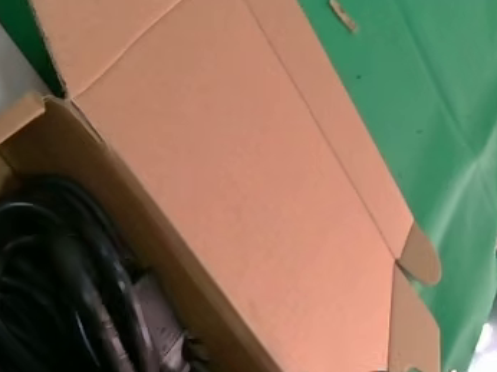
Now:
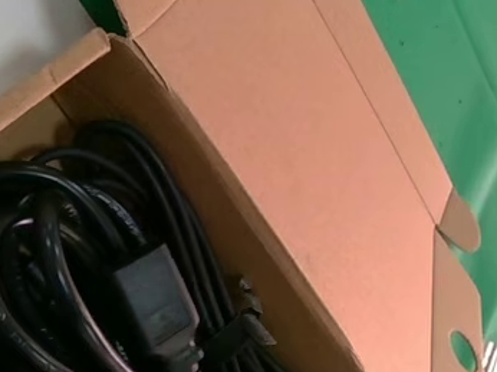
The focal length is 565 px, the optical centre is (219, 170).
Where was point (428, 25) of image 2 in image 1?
[387, 58]
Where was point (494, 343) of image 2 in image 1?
[457, 371]
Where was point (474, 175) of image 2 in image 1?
[435, 206]
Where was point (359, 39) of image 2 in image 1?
[316, 77]
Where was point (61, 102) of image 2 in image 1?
[6, 156]
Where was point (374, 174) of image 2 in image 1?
[328, 211]
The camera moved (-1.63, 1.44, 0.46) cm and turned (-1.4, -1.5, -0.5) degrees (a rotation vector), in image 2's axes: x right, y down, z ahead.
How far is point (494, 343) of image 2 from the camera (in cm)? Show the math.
Match in image 1: (457, 371)
Lens distortion: small
Corrected for the turn = (457, 371) rotated by (1.4, 1.5, 0.5) degrees = (471, 360)
Disparity in x = 471 - 494 = -23 px
Pixels from centre = 471 - 219 = 252 px
Depth = (focal length * move right - pixels from centre * move ahead) / disparity = (565 * (-1.63) - 252 * 0.46) / (-23) = (-920.95 - 115.92) / (-23) = -1036.87 / (-23) = 45.1 cm
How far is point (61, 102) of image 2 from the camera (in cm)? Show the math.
Match in image 1: (6, 156)
Lens distortion: small
Corrected for the turn = (6, 156) rotated by (1.4, 1.5, 0.5) degrees = (23, 141)
Disparity in y = 141 - 102 = 39 px
Pixels from centre = 141 - 170 = -29 px
Depth = (focal length * move down - pixels from centre * move ahead) / disparity = (565 * 1.44 - (-29) * 0.46) / 39 = (813.6 - (-13.34)) / 39 = 826.94 / 39 = 21.2 cm
